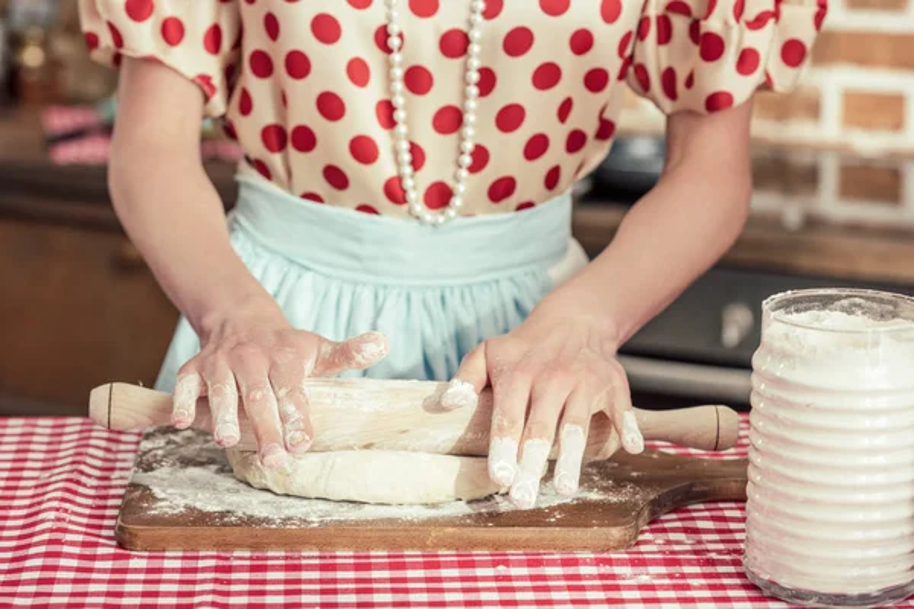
Distance of the raw dough from the lens? Measure in meters.
1.37

Depth to the light blue apron, please. Measure in meters.
1.61

Say which is more distant from the camera: the spot at <223, 19> or the spot at <890, 449>.
spot at <223, 19>

